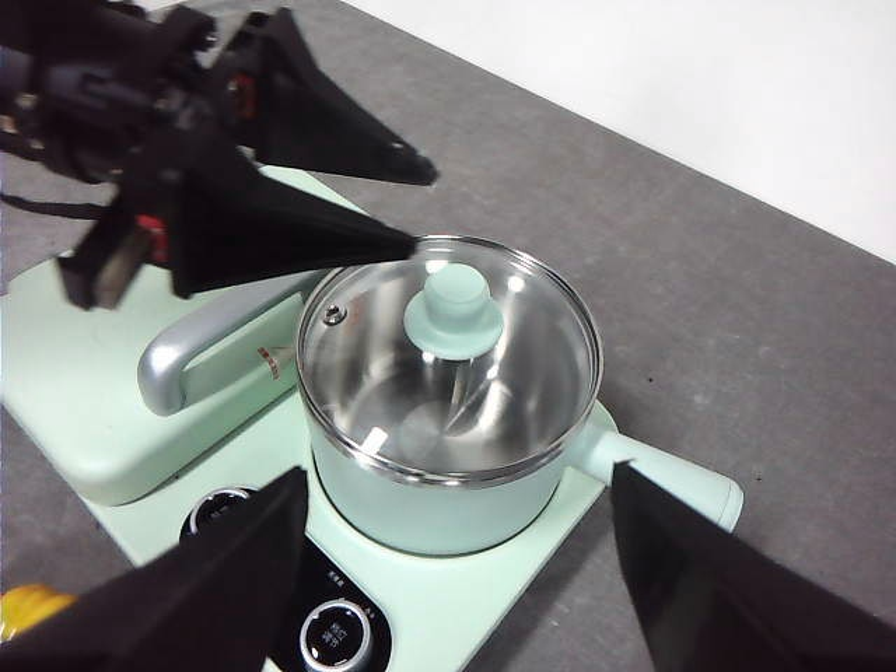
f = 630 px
axial distance tip to the lid located at 483,384 (cm) = 23.1
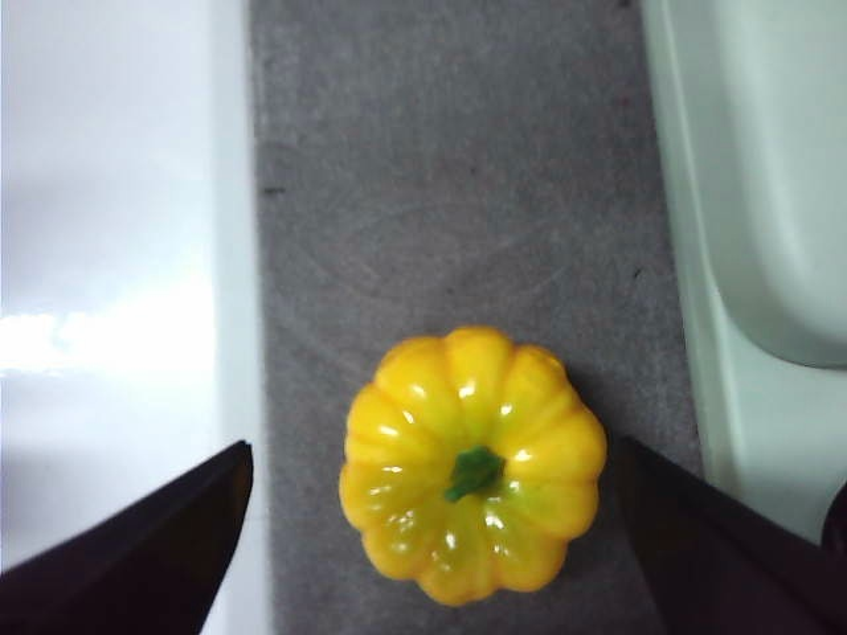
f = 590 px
axial distance tip to the short green stem located at 478,468 (cm) = 3.1
